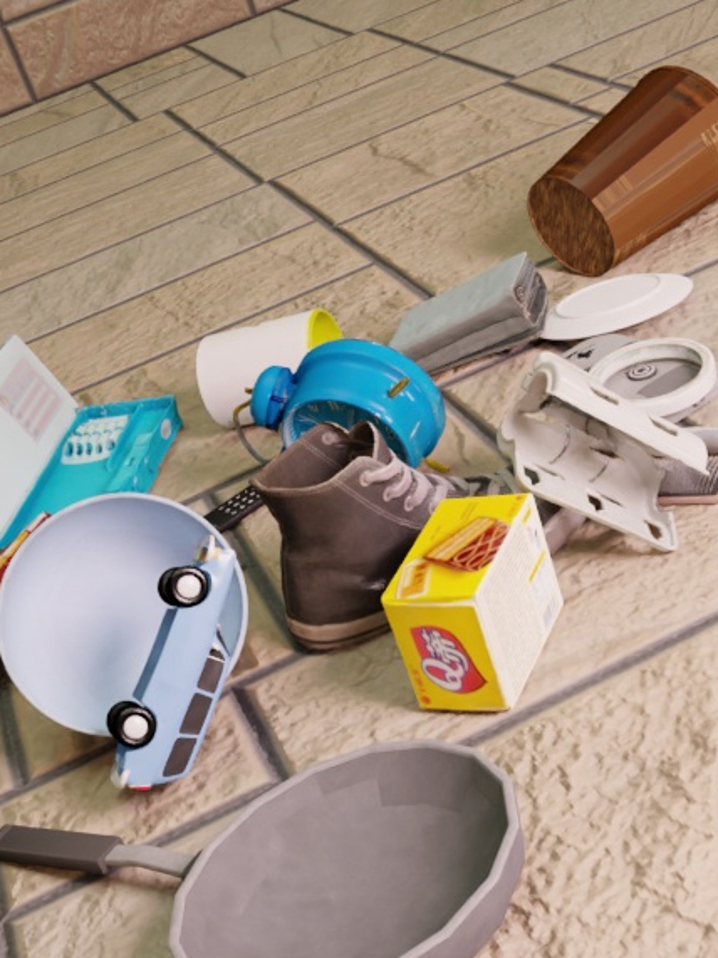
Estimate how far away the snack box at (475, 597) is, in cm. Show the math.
Edges: (475, 495), (474, 713)
Actual span ≈ 12.6 cm
Span in pixels = √((475 − 474)² + (713 − 495)²) = 218 px
Focal length ≈ 1540 px
Distance from the camera = focal length × actual span / span in pixels = 1540 × 12.6 / 218 = 89.0 cm
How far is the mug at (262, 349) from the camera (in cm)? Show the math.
Edges: (209, 416), (328, 311)
Actual span ≈ 13.2 cm
Span in pixels = √((328 − 209)² + (416 − 311)²) = 159 px
Distance from the camera = focal length × actual span / span in pixels = 1540 × 13.2 / 159 = 127.8 cm
